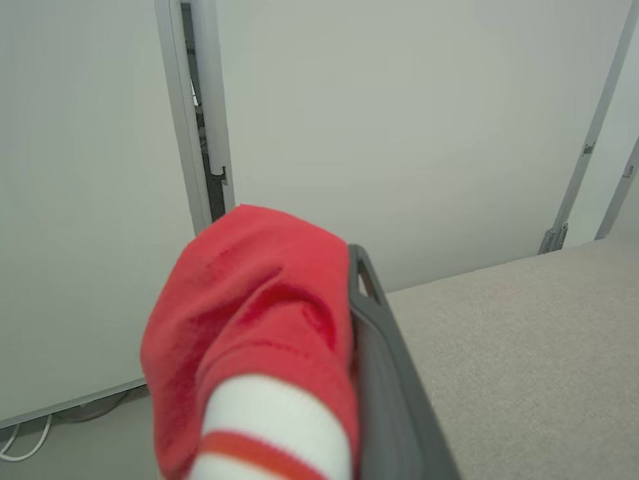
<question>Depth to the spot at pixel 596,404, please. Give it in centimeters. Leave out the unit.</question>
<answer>30.9</answer>
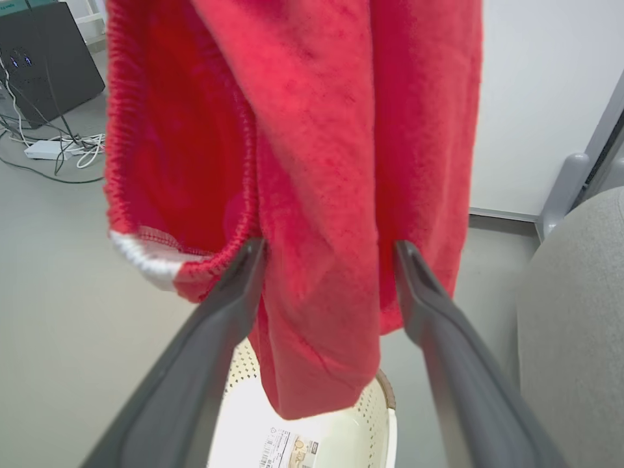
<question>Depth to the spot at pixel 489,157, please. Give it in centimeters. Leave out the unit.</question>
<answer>63.0</answer>
